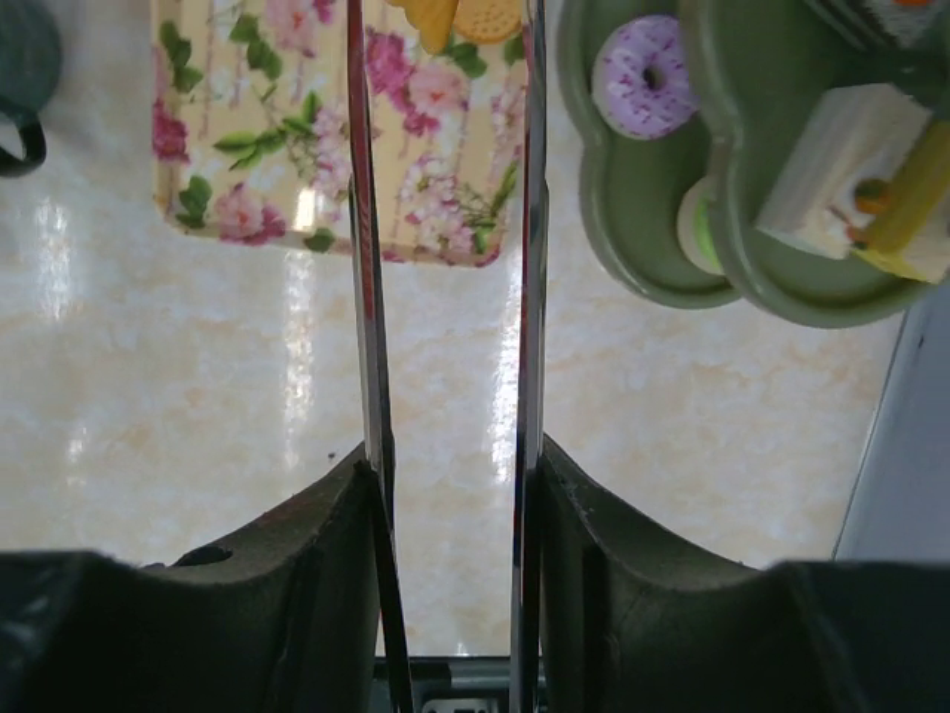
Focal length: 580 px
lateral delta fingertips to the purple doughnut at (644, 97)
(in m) Right: 0.106 m
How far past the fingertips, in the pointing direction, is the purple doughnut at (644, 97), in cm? About 26.0 cm
